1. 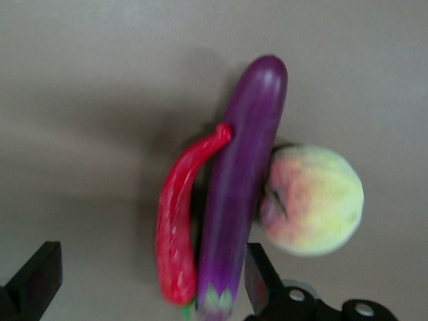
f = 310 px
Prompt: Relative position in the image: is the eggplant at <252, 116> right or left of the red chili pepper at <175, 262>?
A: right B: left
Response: A: right

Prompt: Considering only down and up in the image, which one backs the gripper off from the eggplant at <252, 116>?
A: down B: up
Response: A: down

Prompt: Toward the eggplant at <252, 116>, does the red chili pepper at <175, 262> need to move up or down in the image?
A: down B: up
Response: B: up

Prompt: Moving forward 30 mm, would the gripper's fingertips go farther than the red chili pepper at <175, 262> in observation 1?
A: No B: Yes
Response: A: No

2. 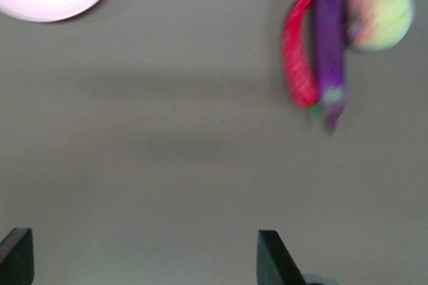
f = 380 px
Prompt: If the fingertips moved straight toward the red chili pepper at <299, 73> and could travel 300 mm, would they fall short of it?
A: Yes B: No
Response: A: Yes

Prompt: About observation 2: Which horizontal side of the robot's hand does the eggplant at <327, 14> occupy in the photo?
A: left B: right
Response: B: right

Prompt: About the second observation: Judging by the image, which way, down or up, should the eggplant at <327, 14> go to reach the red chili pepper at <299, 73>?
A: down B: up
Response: A: down

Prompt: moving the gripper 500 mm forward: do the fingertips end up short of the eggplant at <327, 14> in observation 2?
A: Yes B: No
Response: B: No

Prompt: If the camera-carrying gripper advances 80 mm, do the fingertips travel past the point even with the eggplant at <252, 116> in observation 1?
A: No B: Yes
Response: B: Yes

